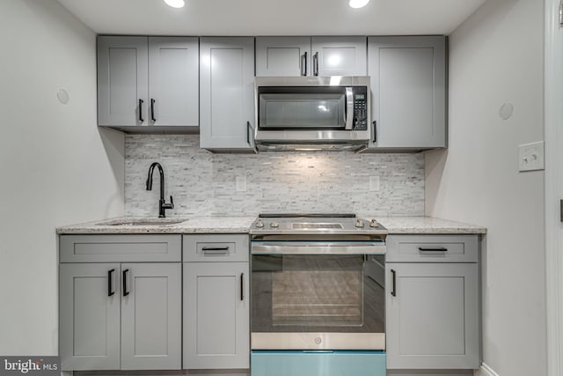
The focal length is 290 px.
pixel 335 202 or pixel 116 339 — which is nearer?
pixel 116 339

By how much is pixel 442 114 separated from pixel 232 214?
5.81 feet

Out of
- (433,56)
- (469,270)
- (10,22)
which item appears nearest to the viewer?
(10,22)

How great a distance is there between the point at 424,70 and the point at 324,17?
2.69 ft

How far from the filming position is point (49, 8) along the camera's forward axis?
167 centimetres

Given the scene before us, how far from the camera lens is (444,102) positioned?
208 centimetres

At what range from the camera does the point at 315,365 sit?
176cm

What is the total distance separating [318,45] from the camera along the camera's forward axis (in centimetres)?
209

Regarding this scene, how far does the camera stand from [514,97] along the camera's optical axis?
151cm

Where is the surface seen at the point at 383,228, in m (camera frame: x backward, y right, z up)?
(-1.80, 0.63, -0.25)

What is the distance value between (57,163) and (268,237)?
1.32m

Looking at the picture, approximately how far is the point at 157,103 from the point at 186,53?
42 centimetres

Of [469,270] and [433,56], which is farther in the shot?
[433,56]

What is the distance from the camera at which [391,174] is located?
245 centimetres

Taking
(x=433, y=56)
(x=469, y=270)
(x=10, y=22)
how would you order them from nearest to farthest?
(x=10, y=22)
(x=469, y=270)
(x=433, y=56)

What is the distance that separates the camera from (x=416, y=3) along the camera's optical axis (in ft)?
5.71

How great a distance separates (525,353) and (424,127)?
1.43 meters

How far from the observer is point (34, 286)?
158 cm

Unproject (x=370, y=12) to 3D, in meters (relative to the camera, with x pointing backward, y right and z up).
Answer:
(-1.82, 0.56, 1.09)

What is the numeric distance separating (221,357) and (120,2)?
86.7 inches

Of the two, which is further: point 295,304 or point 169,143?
point 169,143

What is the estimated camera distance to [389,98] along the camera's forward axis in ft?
6.87

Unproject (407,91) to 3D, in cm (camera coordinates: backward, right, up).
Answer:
(-209, 91, 69)
